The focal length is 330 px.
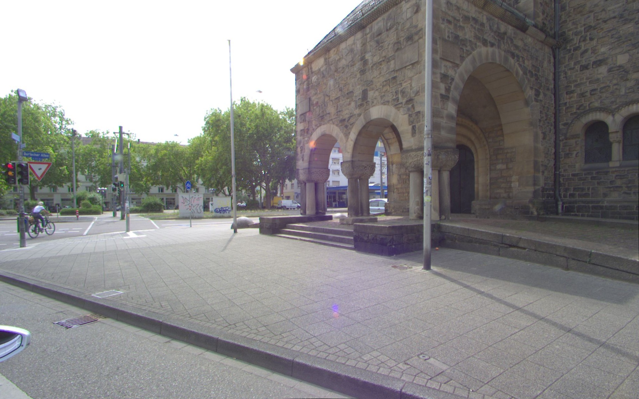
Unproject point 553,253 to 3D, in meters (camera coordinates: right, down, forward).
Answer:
(4.23, 0.83, 5.91)

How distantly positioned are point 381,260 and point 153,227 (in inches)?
746

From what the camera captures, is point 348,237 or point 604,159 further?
point 604,159

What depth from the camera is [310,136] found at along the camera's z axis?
516 inches

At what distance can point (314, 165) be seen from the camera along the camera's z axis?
43.9 feet

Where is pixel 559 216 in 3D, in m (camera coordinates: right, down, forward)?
(8.20, 0.36, 11.17)

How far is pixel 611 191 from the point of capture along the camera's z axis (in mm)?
10857

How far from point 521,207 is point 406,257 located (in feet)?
22.6

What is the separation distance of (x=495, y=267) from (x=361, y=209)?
5755 mm

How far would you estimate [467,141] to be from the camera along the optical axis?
1369 cm

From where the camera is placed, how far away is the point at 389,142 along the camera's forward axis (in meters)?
16.5

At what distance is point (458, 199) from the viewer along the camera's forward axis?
1470 centimetres

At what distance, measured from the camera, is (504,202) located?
39.3ft

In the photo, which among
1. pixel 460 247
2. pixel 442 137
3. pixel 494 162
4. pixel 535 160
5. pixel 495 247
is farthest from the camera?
pixel 494 162

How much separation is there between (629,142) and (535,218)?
3773 millimetres

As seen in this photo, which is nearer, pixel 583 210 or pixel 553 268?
pixel 553 268

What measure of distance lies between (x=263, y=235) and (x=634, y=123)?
13041 mm

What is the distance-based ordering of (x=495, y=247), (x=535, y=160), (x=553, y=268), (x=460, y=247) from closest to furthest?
(x=553, y=268) → (x=495, y=247) → (x=460, y=247) → (x=535, y=160)

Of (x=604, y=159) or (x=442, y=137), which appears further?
(x=604, y=159)

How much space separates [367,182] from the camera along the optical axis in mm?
11418

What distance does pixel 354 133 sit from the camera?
35.5 feet

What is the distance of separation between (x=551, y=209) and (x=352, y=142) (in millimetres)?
7527

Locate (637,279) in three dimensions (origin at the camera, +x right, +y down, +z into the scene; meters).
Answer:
(4.62, 1.04, 4.76)
